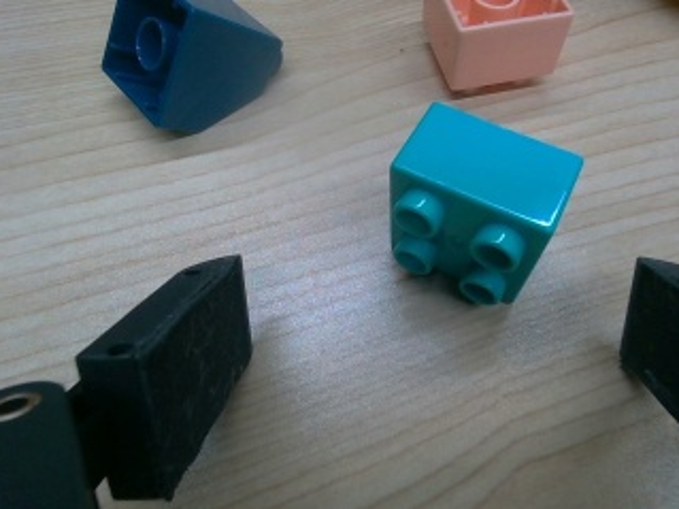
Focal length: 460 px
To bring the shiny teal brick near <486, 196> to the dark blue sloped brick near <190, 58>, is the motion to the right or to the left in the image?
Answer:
left
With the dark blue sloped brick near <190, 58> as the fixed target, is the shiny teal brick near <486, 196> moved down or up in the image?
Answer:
up
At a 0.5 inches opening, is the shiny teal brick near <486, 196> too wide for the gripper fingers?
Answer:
yes
